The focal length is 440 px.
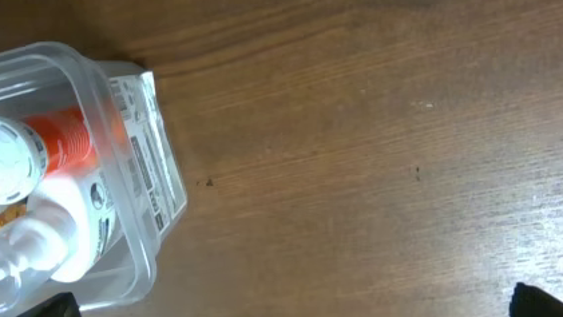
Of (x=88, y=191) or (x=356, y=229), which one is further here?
(x=356, y=229)

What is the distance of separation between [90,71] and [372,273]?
8.85 inches

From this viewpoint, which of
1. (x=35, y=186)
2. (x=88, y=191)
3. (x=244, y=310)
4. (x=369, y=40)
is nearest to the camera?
(x=35, y=186)

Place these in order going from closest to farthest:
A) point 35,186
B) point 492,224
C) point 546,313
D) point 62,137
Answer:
point 546,313 < point 35,186 < point 62,137 < point 492,224

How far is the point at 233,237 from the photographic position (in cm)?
31.4

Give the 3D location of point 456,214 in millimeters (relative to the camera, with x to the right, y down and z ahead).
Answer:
(118, 38, 292)

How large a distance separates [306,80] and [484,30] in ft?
0.366

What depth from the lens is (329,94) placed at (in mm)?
281

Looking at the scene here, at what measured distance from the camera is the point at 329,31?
0.271 metres

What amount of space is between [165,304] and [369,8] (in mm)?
260

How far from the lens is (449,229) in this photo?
295 mm

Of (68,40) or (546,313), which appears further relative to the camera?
(68,40)

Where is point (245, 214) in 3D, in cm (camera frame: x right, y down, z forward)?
(-2.5, 4.0, 30.8)

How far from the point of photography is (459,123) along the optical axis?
27.7cm

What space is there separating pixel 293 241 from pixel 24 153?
0.193 meters

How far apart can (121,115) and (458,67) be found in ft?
0.656

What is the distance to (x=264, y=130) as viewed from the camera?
0.292 metres

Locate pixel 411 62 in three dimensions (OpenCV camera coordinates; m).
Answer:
(0.081, -0.060, 0.271)

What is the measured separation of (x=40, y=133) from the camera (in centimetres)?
17.3

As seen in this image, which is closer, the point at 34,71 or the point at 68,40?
the point at 34,71

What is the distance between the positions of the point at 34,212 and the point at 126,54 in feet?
0.430

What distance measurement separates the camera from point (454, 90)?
0.272 m

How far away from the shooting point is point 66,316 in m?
0.089
